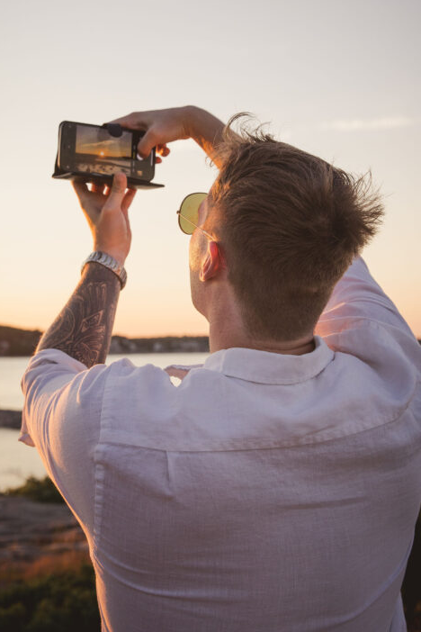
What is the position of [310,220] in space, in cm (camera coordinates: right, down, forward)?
(19, -18, 114)

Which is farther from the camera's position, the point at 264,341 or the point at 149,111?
the point at 149,111

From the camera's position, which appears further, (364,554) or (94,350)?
(94,350)

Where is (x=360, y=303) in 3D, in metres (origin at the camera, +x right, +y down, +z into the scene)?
(0.35, -0.03, 1.43)

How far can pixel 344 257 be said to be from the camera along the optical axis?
1.21m

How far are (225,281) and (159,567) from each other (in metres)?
0.53

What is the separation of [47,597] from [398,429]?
6.60 meters

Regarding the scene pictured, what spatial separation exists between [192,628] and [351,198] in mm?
836

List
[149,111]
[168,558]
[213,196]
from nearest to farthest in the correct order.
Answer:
1. [168,558]
2. [213,196]
3. [149,111]

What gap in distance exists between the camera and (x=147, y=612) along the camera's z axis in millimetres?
1092

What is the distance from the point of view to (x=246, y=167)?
1.18m

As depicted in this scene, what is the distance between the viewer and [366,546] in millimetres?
1170

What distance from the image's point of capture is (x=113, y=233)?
5.30 ft

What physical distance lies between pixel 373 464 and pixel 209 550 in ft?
1.14

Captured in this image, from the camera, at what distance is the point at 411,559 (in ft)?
25.9

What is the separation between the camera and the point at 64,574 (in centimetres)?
757

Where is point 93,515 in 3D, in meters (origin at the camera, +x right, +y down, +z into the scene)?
(-0.20, 0.33, 1.05)

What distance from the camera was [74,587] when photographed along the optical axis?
7051mm

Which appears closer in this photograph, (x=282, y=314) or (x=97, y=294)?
(x=282, y=314)

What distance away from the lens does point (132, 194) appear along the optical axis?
1.85 meters

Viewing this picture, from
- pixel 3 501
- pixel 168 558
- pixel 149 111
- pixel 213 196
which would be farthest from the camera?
pixel 3 501

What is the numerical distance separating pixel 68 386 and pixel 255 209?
1.55 ft

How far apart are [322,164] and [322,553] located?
72 cm
